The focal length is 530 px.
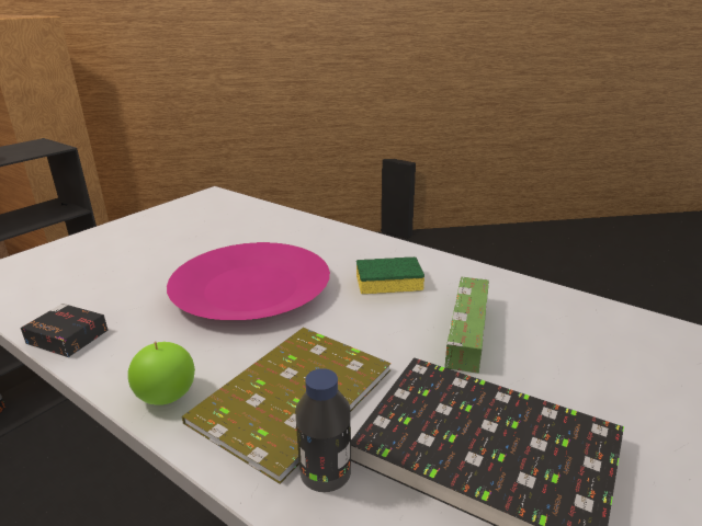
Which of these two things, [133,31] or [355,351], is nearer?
[355,351]

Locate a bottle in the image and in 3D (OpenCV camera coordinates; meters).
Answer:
(324,433), at (-0.025, 0.157, 0.484)

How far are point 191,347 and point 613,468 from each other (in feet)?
1.750

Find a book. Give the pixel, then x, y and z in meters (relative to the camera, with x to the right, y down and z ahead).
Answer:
[491, 449], at (0.143, 0.190, 0.535)

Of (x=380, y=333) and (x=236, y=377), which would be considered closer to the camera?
(x=236, y=377)

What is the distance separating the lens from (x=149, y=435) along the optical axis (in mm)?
589

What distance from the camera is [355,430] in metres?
0.593

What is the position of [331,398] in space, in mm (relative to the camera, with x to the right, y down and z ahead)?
(-18, 125, 486)

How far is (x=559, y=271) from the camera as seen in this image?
2.713 metres

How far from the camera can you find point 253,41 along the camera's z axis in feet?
8.568

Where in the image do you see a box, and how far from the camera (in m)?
[64, 330], 0.725 m

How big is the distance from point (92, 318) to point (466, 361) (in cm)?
52.5

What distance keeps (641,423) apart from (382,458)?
1.007ft

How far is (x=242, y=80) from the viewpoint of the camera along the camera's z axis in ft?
8.817

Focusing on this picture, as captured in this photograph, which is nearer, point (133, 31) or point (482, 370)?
point (482, 370)

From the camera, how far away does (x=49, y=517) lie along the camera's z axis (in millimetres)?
1460

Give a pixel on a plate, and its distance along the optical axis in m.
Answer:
(248, 281), 0.895 m

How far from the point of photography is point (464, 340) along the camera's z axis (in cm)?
67.7

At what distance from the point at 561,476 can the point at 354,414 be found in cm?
22.7

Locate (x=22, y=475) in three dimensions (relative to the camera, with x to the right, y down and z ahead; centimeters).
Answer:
(-99.3, 64.1, 159.1)

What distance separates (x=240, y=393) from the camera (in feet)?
2.070
